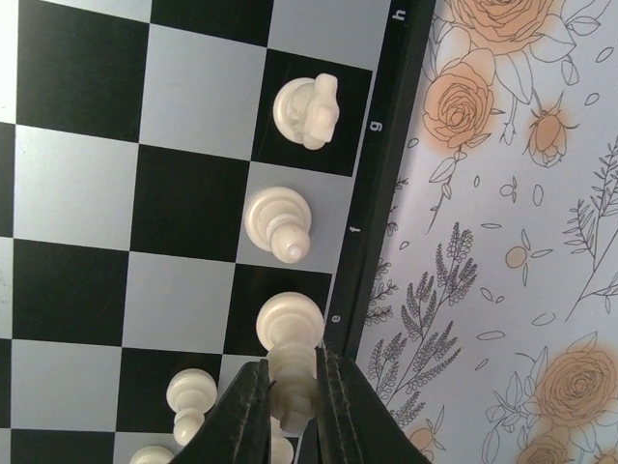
> Depth estimate for the surface at (186, 97), please.
11 centimetres
> distance from camera to the surface at (508, 165)?
16 centimetres
> Given the surface at (18, 215) and the surface at (266, 402), return the one closer to the camera.
the surface at (266, 402)
> Determine the distance from the surface at (119, 133) to the surface at (129, 369).
7 centimetres
> Can you tell how far the surface at (129, 369) is from the camera?
13 centimetres
> how far the surface at (186, 97) from the surface at (508, 165)
12 centimetres
> What is the distance between the camera and the surface at (91, 289)?
12 centimetres
> For this image, determine the depth of the surface at (119, 133).
11 centimetres
